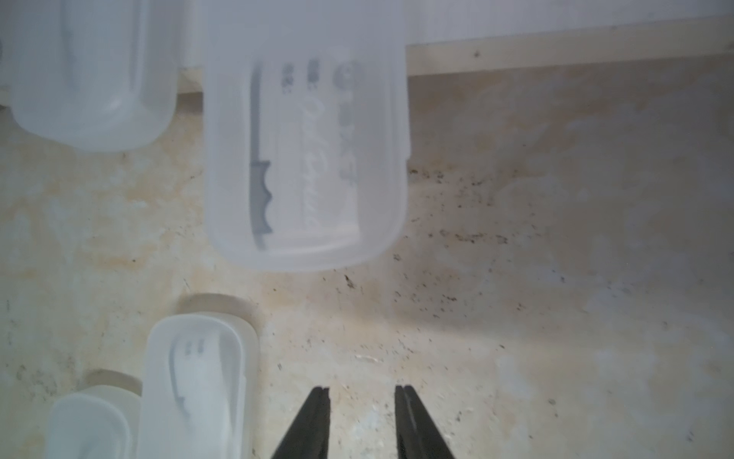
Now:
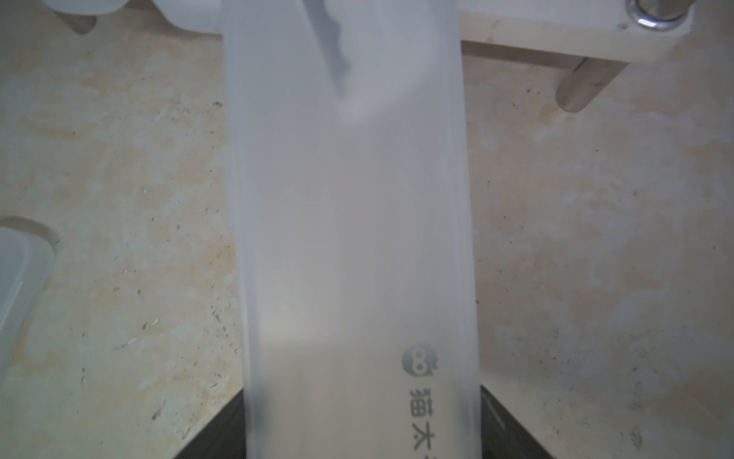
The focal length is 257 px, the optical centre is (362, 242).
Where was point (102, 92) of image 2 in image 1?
[151, 203]
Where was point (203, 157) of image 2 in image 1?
[290, 272]
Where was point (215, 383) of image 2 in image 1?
out of view
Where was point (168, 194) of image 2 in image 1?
[259, 327]
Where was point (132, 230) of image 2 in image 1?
[228, 376]
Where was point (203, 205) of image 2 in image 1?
[304, 337]
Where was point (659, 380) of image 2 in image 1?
out of view
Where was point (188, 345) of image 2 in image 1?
out of view
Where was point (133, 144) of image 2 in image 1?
[202, 265]
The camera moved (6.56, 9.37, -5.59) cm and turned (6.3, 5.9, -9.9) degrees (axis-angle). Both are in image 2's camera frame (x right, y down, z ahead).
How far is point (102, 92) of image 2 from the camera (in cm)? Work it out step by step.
Same point in image 1: (151, 203)
Lens distortion: small, but non-square pixels can throw off triangulation
Estimated depth: about 23.8 cm
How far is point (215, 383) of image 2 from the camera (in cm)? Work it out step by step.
Same point in image 1: out of view, so can't triangulate
Estimated depth: about 18.3 cm
